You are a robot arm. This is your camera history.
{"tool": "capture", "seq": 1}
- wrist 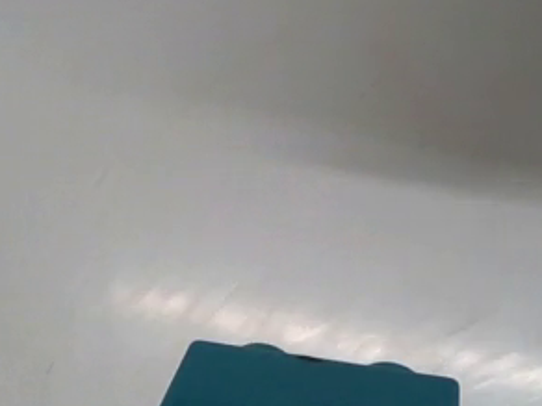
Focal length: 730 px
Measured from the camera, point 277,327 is 0.163 m away.
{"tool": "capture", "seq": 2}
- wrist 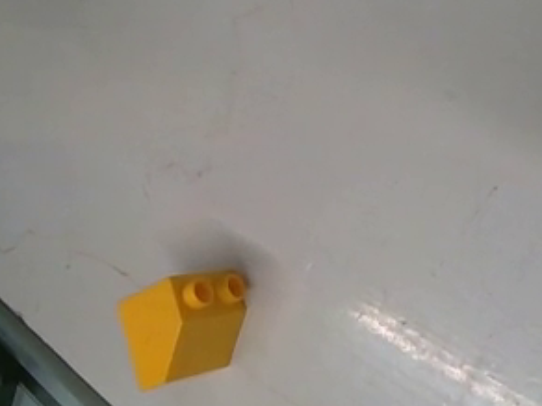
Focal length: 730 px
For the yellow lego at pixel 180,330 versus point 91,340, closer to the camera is the yellow lego at pixel 180,330.
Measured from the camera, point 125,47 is 0.293 m away.
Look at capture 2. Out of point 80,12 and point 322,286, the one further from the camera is point 80,12.
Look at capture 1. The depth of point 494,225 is 0.143 m.
